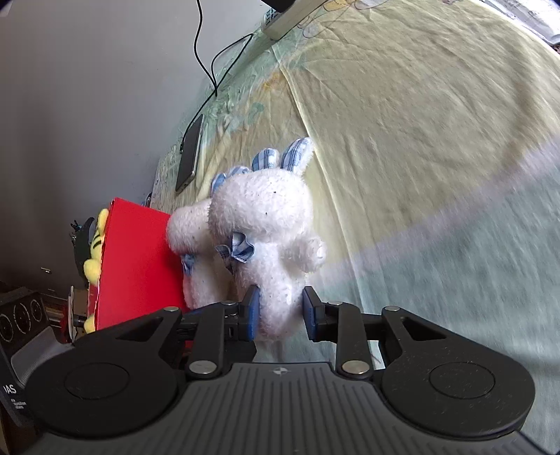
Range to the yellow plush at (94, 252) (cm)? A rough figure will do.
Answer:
27 cm
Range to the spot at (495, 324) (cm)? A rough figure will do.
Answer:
9 cm
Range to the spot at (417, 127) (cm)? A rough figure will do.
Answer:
15 cm
